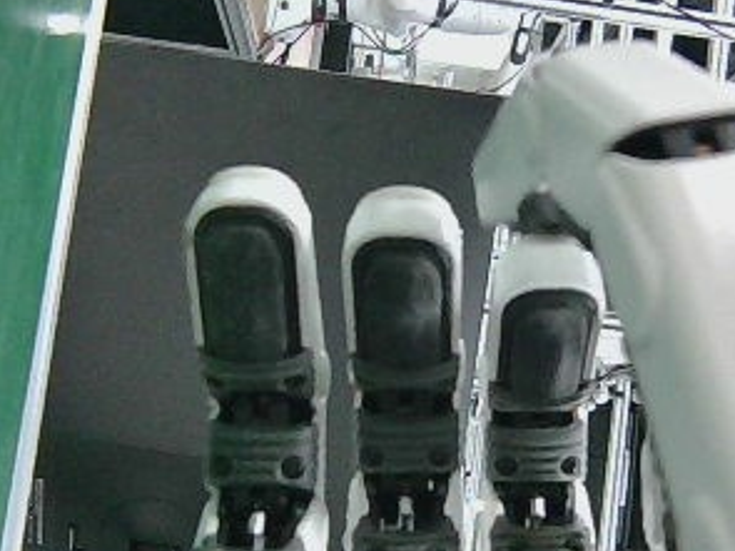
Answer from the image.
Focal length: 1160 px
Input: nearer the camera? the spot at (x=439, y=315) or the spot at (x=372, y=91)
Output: spot at (x=439, y=315)
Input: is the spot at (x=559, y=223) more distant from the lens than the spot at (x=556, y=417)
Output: no
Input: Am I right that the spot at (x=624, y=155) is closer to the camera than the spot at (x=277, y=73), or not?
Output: yes
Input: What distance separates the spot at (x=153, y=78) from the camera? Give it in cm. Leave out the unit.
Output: 58.2
